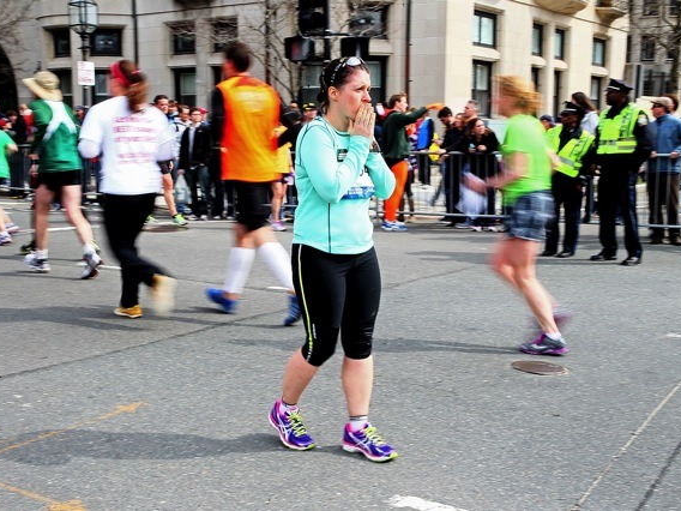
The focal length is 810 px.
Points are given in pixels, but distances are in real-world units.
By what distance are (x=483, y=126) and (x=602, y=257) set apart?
3.83 metres

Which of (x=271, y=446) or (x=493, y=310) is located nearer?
(x=271, y=446)

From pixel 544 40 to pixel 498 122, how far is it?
10155mm

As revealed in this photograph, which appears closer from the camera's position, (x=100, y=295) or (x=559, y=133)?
(x=100, y=295)

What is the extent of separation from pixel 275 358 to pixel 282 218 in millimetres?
8641

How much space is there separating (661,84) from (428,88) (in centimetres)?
890

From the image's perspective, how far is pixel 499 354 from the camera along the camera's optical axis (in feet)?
18.4

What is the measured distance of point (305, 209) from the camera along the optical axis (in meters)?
3.74

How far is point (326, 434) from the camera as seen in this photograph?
4.08m

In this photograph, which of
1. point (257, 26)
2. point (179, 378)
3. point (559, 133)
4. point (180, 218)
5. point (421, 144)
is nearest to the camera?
point (179, 378)

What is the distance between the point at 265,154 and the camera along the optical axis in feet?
21.4

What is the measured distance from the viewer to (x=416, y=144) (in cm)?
1822

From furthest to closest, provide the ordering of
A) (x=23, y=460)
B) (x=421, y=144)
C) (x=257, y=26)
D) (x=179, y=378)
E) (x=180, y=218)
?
(x=257, y=26) → (x=421, y=144) → (x=180, y=218) → (x=179, y=378) → (x=23, y=460)

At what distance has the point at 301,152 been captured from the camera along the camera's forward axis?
3635 mm

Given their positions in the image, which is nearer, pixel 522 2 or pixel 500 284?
pixel 500 284

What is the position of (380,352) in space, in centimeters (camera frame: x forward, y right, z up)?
(560, 28, -67)

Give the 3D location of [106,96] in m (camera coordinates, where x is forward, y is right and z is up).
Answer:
(31.71, -9.22, 6.25)

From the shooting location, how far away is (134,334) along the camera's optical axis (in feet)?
19.9

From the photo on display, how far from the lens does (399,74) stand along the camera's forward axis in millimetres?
26290

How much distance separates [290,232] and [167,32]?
19.9 metres

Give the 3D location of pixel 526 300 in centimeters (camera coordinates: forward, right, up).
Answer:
(563, 129, -31)

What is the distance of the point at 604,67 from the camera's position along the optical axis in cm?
3561

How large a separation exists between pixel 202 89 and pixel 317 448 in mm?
26627
